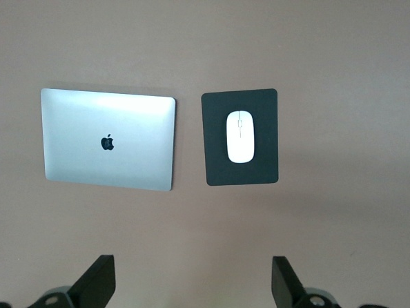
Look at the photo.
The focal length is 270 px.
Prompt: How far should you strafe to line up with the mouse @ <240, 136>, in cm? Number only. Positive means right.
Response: +7.5

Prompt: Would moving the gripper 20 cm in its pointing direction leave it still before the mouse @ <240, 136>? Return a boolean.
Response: True

